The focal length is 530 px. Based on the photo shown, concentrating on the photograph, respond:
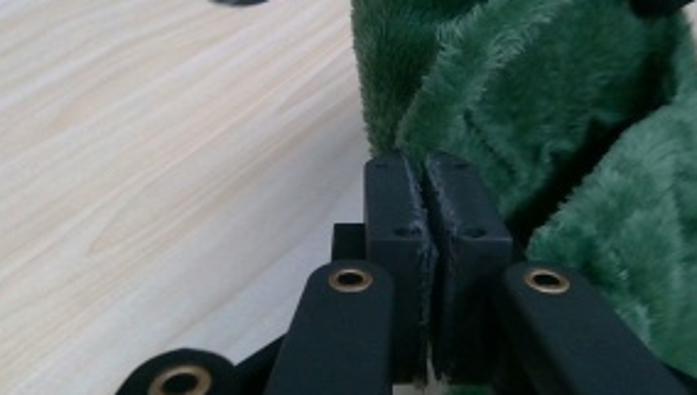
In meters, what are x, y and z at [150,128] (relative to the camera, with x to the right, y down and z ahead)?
(-0.089, -0.031, 0.242)

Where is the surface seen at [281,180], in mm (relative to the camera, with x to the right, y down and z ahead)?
(-28, -8, 226)

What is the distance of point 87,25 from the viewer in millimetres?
284

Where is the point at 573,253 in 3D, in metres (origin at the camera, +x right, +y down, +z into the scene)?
(0.041, 0.010, 0.096)

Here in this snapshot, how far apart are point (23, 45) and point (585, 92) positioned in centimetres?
27.1

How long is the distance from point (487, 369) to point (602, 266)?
33 mm

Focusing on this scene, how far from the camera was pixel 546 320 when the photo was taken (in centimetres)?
6.4

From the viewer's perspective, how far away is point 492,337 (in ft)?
0.252

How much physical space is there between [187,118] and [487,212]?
0.194 m

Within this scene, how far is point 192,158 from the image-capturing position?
0.761 feet

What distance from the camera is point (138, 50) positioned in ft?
0.898

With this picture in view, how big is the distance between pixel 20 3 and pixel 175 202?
0.576ft

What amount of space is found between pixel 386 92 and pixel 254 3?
215mm

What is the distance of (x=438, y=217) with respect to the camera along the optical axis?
8.5cm

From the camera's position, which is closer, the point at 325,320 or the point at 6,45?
the point at 325,320

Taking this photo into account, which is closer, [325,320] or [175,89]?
[325,320]

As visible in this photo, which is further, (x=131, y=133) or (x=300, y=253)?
(x=131, y=133)

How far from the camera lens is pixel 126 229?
0.210m

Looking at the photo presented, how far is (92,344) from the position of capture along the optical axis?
7.23 inches

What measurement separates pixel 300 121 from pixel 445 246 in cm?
17.7

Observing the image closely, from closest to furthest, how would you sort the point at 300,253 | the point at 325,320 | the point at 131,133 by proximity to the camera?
the point at 325,320, the point at 300,253, the point at 131,133

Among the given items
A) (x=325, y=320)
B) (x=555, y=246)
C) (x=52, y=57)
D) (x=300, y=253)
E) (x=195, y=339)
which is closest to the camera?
(x=325, y=320)

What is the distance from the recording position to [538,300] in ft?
0.221
